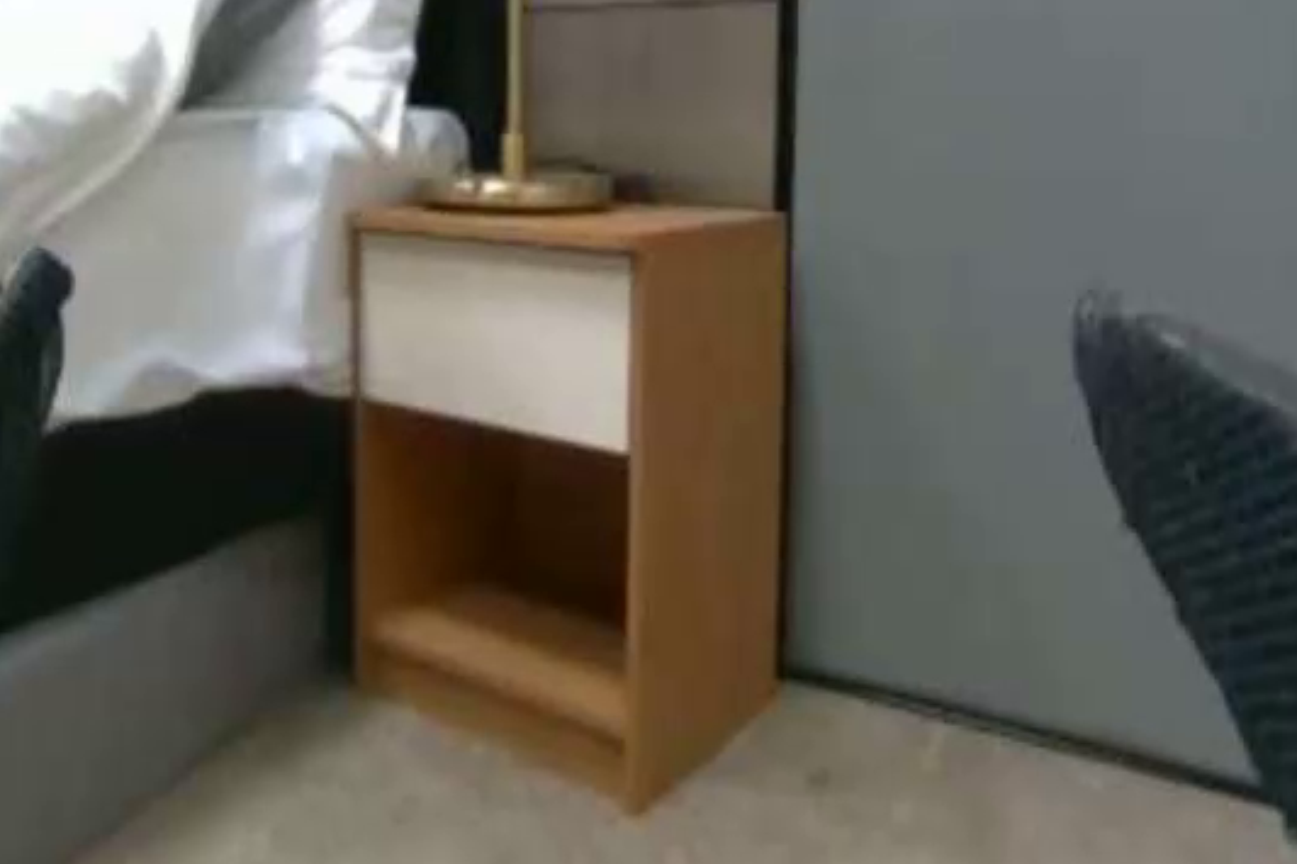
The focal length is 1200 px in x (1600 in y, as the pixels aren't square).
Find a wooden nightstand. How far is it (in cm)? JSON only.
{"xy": [570, 376], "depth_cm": 112.7}
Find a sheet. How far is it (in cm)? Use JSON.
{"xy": [212, 254], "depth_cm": 113.1}
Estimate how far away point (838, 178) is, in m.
1.309
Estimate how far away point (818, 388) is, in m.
1.343
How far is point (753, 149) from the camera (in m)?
1.350
